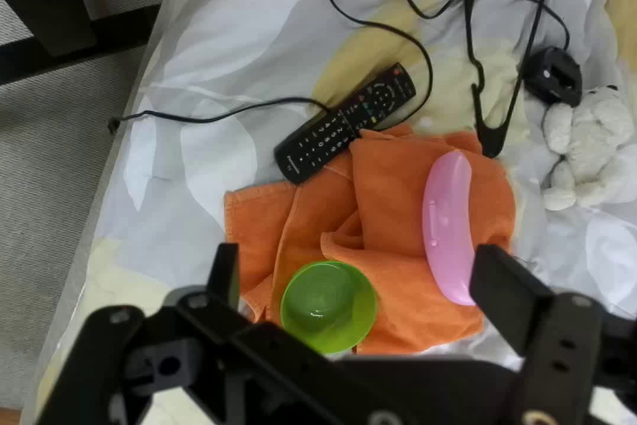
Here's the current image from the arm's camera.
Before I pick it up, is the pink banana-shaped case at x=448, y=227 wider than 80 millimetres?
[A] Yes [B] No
B

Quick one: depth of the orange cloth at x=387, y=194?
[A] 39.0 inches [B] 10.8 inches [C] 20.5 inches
C

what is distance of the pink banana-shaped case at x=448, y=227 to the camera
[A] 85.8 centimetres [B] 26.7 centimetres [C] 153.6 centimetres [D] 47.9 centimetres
D

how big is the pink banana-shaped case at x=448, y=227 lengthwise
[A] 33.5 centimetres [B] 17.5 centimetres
B

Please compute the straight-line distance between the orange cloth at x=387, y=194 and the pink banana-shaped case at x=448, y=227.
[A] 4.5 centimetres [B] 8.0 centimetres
B

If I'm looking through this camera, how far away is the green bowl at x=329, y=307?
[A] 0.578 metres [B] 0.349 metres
A

